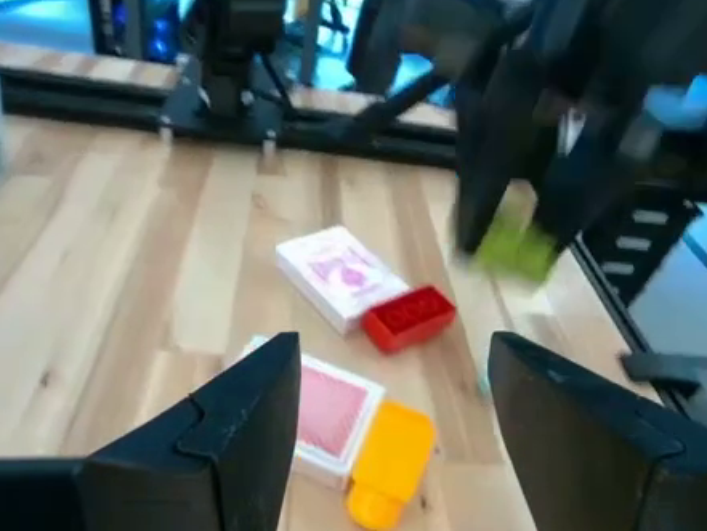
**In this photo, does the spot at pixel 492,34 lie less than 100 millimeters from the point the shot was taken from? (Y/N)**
N

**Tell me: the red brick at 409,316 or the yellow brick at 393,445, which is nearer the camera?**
yellow brick

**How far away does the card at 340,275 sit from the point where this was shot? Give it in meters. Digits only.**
0.397

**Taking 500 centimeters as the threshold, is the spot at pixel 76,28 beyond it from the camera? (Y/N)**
N

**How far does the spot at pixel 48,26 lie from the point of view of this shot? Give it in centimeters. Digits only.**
286.8

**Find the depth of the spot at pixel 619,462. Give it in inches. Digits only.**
2.5

